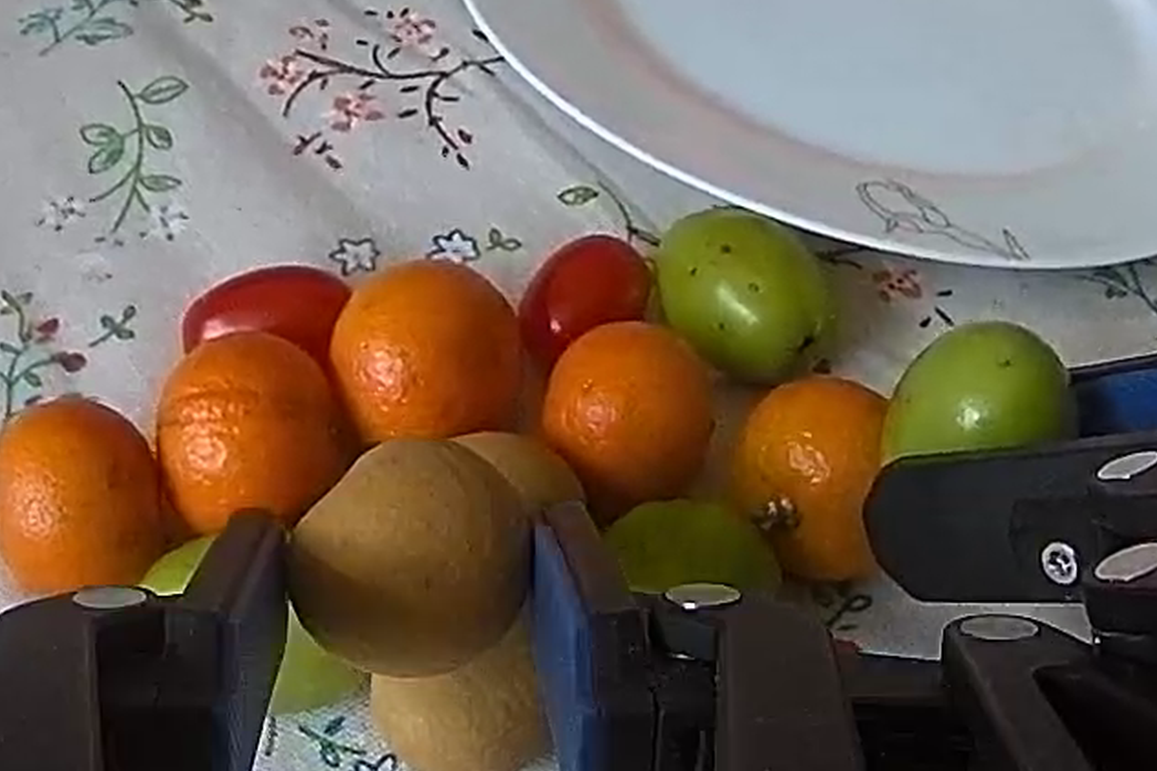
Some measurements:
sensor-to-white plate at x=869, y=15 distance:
30.5 cm
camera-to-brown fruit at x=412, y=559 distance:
14.2 cm
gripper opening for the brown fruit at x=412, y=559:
2.7 cm
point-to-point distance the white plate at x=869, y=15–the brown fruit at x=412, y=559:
21.2 cm
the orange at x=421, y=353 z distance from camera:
21.1 cm
